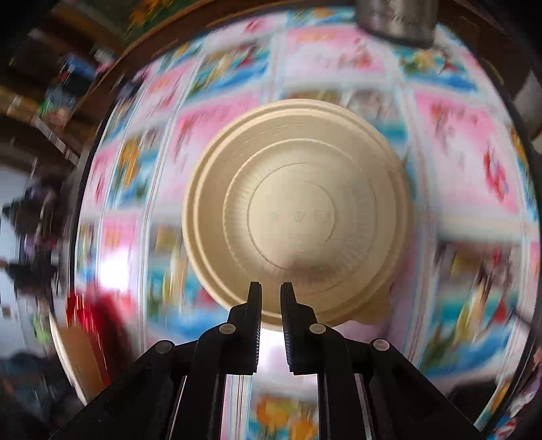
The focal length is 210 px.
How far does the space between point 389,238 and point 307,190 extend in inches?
2.70

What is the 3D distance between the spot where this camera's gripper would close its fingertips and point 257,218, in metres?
0.057

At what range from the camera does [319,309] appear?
127 mm

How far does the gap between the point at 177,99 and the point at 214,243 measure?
25.1 centimetres

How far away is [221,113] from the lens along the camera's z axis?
0.208 meters

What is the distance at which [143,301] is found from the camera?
0.211 m

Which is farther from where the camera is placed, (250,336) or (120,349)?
(120,349)

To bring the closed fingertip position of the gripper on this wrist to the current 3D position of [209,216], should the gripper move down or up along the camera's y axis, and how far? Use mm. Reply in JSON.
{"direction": "up", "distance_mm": 50}

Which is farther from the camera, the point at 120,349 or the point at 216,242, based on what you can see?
the point at 120,349

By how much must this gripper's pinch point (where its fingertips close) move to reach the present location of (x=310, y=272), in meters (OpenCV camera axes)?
(0.029, -0.009, 0.014)

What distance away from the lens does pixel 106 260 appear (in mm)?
252

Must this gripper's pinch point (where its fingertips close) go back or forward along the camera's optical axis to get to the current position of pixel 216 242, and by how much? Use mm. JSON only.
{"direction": "forward", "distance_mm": 23}

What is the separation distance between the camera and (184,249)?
19.6cm

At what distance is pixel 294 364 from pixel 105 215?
0.355 metres

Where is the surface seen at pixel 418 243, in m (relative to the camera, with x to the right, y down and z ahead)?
(0.115, 0.007, 0.128)

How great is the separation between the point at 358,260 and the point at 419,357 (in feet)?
0.343

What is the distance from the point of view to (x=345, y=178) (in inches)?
5.48

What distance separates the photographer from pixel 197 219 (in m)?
0.150

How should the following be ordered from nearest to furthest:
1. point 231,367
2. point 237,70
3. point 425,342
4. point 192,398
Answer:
point 192,398
point 231,367
point 425,342
point 237,70

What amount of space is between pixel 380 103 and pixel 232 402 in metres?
0.330

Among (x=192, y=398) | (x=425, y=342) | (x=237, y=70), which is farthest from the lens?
(x=237, y=70)

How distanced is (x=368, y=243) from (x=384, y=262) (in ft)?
0.058

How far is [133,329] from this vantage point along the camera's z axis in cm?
21.4

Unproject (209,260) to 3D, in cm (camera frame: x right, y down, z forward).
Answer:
(-4.2, 1.9, 14.5)

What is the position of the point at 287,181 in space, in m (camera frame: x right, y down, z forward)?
(0.015, -0.040, 0.154)

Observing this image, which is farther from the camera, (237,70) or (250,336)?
(237,70)

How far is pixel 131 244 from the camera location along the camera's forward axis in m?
0.229
